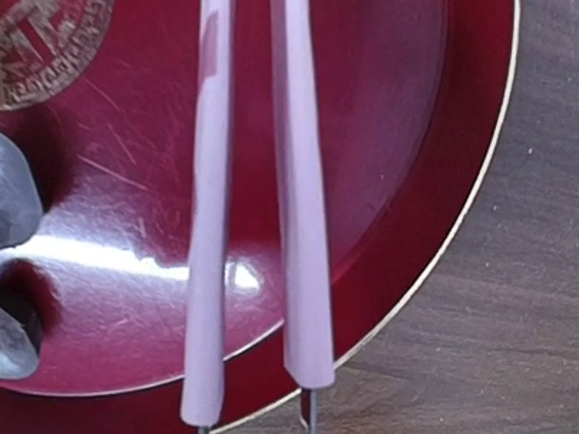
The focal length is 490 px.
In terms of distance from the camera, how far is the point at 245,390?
0.152 m

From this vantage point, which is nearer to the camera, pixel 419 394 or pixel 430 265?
pixel 430 265

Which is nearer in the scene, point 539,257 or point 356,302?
point 356,302

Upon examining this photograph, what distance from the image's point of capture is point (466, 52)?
0.452 ft

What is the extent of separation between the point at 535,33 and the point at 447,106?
0.052 m

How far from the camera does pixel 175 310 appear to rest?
6.15 inches

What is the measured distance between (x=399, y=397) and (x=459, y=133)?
0.358ft

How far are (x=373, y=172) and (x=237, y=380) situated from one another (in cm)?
8.1

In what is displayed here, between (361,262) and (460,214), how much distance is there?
38 millimetres

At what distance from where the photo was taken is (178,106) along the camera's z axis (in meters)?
0.138

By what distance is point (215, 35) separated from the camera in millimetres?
82

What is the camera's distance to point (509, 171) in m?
0.166

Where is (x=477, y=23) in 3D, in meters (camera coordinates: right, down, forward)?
(0.058, -0.058, 0.132)

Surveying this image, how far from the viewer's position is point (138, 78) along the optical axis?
133mm

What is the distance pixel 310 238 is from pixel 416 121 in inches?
3.27

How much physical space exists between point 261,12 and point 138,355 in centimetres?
12.0

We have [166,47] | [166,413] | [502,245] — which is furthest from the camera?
[502,245]

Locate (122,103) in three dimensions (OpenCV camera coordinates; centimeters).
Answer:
(-4.9, -3.3, 13.4)

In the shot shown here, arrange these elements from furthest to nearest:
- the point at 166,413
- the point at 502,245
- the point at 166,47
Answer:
the point at 502,245 > the point at 166,413 > the point at 166,47

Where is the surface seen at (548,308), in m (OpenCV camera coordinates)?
(0.112, 0.040, 0.188)

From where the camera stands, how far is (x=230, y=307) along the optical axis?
0.521ft

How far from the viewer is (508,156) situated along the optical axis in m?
0.164
